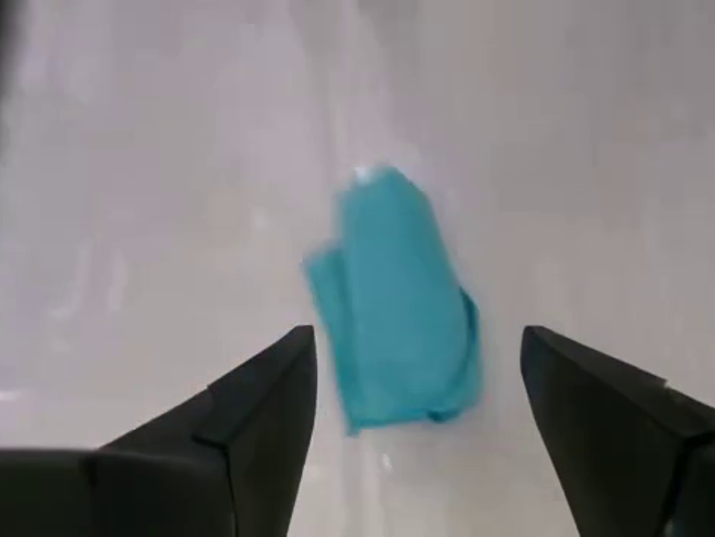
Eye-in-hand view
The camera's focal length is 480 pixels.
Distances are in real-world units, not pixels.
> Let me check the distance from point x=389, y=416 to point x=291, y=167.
18.9 cm
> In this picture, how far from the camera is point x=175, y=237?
35.9 cm
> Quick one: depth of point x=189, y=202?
36.5 cm
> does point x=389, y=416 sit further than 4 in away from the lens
yes
